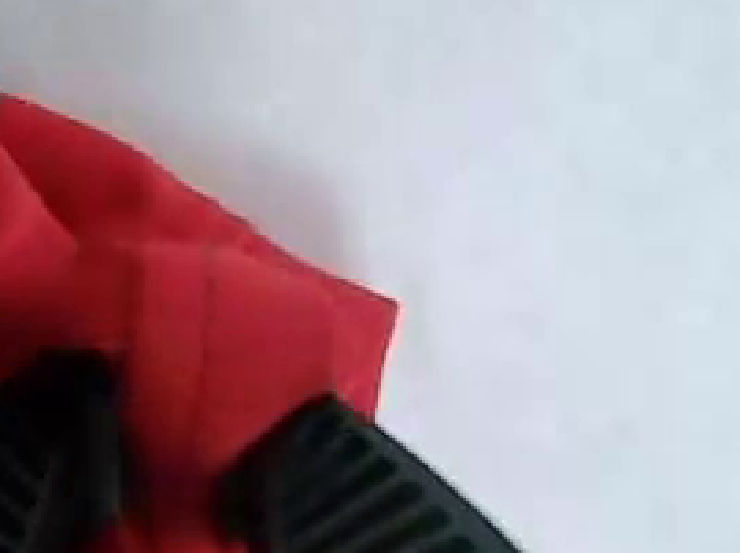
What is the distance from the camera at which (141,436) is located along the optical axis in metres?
0.124

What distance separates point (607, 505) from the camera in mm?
168

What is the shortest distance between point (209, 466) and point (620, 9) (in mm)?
71

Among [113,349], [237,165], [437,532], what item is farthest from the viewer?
[237,165]

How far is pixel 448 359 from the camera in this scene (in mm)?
159

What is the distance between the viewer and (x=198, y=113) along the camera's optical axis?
0.145m

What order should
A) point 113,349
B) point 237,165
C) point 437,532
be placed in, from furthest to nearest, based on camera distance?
point 237,165
point 113,349
point 437,532

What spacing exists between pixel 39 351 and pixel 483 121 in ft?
0.194

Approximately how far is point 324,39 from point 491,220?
3.0 cm

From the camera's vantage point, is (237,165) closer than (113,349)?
No

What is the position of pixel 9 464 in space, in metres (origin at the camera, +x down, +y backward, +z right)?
(0.016, -0.104, -0.031)

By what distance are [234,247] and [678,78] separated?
2.32 inches

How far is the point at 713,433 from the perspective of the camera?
0.544 feet

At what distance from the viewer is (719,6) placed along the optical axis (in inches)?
5.81

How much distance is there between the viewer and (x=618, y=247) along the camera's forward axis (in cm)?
15.6

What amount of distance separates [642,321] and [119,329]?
6.8 cm

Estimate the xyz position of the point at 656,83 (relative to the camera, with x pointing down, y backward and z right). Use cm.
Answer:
(-2.3, -15.0, 3.4)

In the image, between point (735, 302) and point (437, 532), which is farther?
point (735, 302)

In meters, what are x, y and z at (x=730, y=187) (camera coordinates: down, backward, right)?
(-0.011, -0.155, 0.043)

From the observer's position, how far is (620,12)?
0.146m

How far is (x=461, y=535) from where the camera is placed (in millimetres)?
102

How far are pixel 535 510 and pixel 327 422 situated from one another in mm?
56

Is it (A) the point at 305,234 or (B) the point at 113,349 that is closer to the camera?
(B) the point at 113,349
